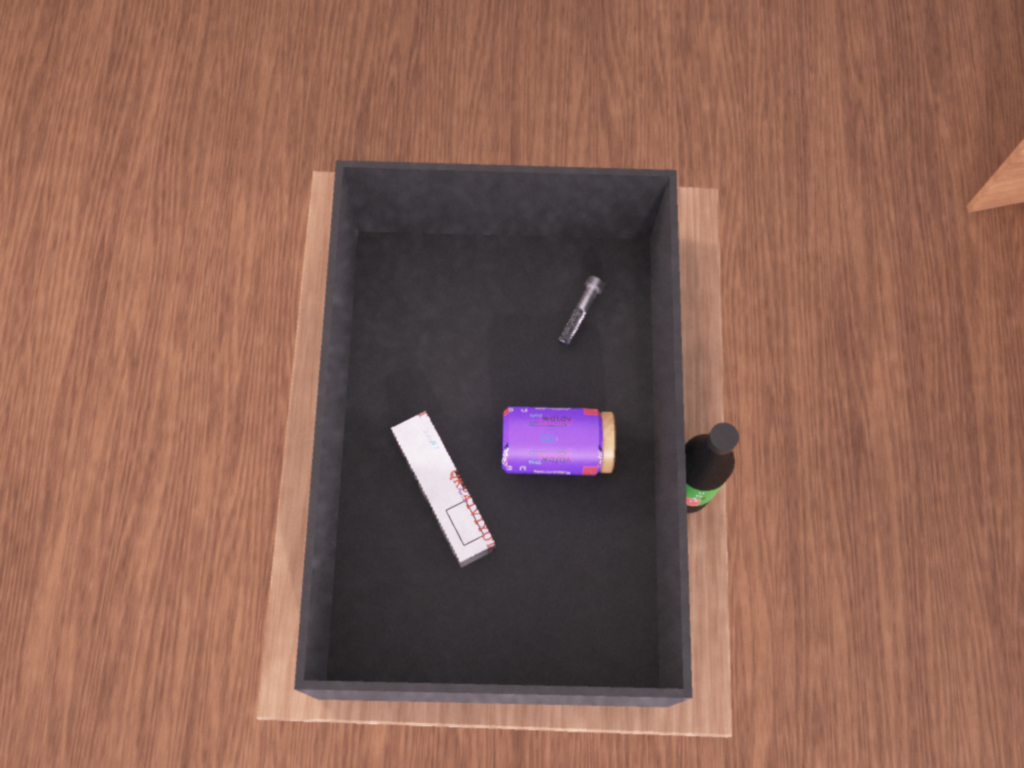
### I want to know how far the bolt seen at 581,309 is from the spot at 380,734. Reply in plain English.
The 3D distance between the bolt seen at 581,309 and the spot at 380,734 comes to 0.90 m.

### Range to the bolt seen at 581,309? Reply in plain English.
From where the picture was taken, the bolt seen at 581,309 is about 1.44 m away.

### Has the jar seen at 558,441 got more than 2 m of space between it and the camera? True or false?
False.

### What depth would a depth sensor at the camera report for the bottle seen at 709,464? Reply in plain English.
The bottle seen at 709,464 has a depth from the camera of 1.22 m.

### The box seen at 443,489 — depth? Reply in plain English.
The camera is separated from the box seen at 443,489 by 1.35 m.

